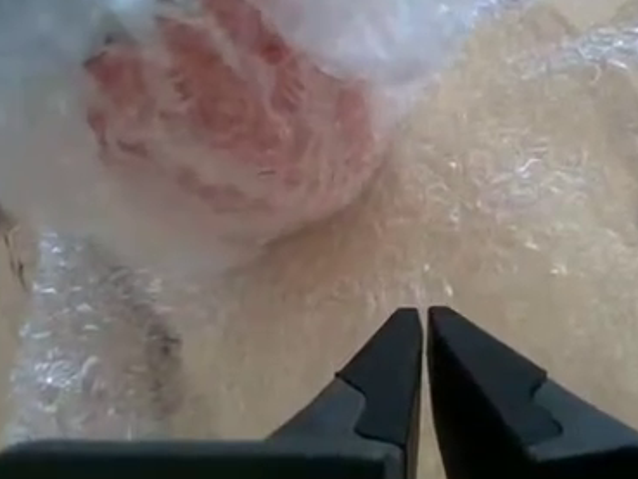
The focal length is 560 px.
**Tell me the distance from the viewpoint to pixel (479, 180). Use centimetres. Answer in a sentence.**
The estimated depth of pixel (479, 180) from the camera is 18.1 centimetres.

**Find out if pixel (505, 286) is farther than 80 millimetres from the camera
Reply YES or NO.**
YES.

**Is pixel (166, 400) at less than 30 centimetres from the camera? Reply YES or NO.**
YES.

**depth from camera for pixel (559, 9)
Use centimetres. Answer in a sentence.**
Looking through the camera, pixel (559, 9) is about 19.8 centimetres away.

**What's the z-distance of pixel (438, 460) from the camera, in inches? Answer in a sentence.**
In camera coordinates, pixel (438, 460) has a depth of 5.9 inches.

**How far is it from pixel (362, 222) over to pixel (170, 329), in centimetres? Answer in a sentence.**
Pixel (362, 222) and pixel (170, 329) are 7.6 centimetres apart.

